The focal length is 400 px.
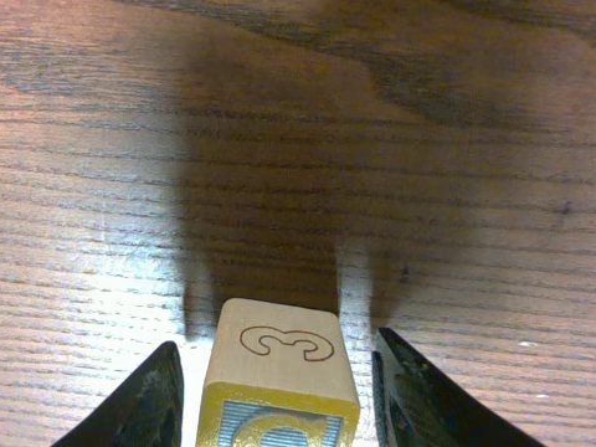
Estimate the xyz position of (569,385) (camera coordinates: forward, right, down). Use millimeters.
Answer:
(112, 72, 43)

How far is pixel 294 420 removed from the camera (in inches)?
2.91

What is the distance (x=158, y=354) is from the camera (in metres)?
0.083

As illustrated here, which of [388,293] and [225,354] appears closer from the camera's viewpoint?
[225,354]

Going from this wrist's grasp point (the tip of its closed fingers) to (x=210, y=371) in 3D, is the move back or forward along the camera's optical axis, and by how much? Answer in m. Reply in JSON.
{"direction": "back", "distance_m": 0.018}

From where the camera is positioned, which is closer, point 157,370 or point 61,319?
point 157,370

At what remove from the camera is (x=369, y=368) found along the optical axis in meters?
0.109

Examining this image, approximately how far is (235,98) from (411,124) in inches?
1.52

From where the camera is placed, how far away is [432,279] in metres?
0.101

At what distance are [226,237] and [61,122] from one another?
45 mm

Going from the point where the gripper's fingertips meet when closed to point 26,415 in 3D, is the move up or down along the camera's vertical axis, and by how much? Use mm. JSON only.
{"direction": "down", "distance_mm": 21}

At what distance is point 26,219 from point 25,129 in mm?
22

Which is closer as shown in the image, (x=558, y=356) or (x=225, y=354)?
(x=225, y=354)

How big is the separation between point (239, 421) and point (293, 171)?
52mm

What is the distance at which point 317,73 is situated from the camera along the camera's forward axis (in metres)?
0.085

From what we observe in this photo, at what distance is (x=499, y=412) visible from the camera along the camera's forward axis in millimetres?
115

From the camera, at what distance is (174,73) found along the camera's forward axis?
83mm

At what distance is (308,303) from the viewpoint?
102 mm

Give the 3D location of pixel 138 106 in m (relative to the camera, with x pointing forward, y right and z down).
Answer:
(0.085, -0.035, -0.026)

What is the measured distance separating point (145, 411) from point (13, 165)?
64 mm

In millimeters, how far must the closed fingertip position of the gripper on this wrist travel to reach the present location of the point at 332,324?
19

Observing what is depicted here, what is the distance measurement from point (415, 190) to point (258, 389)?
0.055m

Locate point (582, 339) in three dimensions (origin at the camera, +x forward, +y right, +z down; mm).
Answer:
(108, 72, 30)

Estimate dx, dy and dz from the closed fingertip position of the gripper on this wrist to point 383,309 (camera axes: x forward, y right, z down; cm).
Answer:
(0.9, 2.9, -1.3)

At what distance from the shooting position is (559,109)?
0.293 ft
